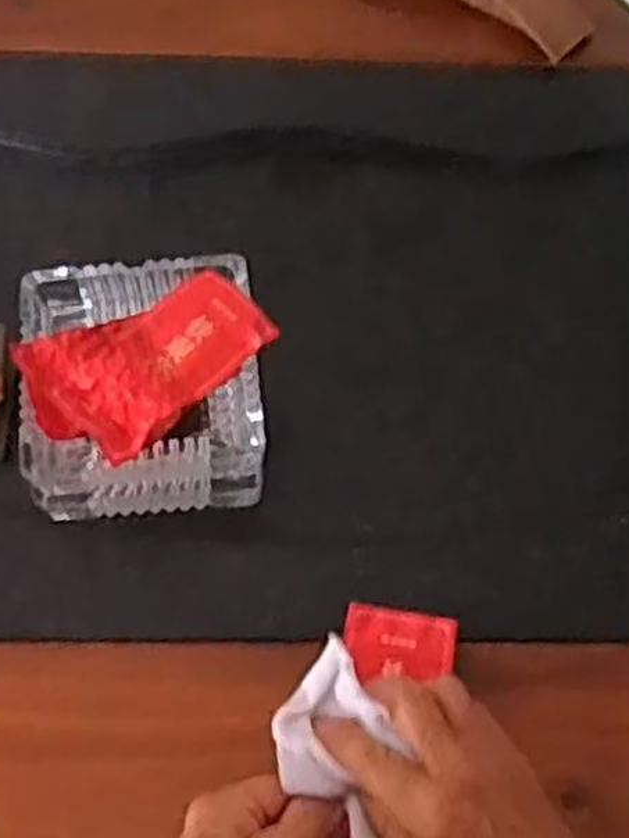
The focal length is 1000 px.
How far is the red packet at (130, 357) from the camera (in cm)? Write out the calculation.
Opposite edges: (35, 421), (275, 326)
Real size ≈ 13.3 cm
Size in the image = √((275 - 35)² + (421 - 326)²) = 258 px
Distance = focal length × real size / size in the image = 1000 × 13.3 / 258 = 51.6 cm
